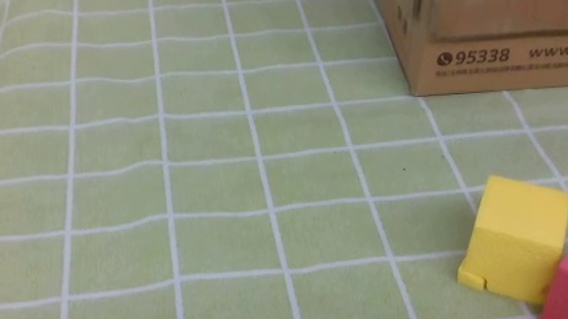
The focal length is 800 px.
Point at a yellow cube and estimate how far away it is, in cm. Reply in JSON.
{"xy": [516, 243], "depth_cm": 34.3}
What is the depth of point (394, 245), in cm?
38.8
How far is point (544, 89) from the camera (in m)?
0.484
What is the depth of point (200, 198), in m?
0.411
